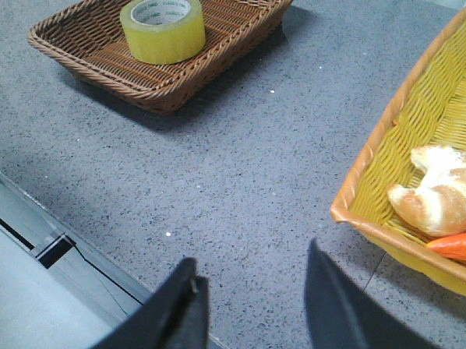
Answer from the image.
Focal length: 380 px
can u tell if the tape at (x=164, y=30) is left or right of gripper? Left
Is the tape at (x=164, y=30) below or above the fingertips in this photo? Above
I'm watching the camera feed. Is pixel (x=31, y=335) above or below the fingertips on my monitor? Below
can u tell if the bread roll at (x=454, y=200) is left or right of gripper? Right
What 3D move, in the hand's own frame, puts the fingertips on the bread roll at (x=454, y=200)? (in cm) Right by 16 cm, then down by 6 cm, then forward by 19 cm
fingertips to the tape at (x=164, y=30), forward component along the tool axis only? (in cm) Around 43 cm
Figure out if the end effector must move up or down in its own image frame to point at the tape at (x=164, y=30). Up
